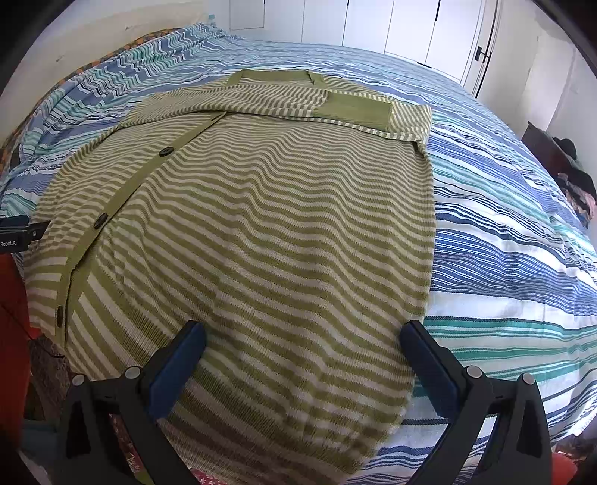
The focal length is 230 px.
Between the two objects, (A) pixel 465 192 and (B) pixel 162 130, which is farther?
(B) pixel 162 130

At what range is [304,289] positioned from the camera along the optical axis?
9.4 centimetres

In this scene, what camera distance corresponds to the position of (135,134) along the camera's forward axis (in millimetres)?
213

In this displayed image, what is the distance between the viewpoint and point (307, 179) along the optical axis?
0.454ft

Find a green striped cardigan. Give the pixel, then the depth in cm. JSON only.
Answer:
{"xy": [261, 224], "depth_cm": 11.2}

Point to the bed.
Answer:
(522, 261)

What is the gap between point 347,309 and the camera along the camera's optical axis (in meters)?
0.090

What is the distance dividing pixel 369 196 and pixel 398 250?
43 millimetres

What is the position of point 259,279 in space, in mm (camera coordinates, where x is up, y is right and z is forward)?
(-10, -18, 95)

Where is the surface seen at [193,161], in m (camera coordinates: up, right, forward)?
(0.071, -0.081, 0.148)

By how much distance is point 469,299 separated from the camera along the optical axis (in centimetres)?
10.2

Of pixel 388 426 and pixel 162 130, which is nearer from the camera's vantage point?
pixel 388 426

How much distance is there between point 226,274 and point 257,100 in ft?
0.834

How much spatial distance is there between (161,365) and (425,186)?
19.5 centimetres

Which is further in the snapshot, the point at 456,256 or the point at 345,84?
the point at 345,84

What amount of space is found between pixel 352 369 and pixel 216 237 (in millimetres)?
84

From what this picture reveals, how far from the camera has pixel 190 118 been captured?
223mm

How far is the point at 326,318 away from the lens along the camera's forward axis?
8.7cm

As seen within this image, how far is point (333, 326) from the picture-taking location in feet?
0.278
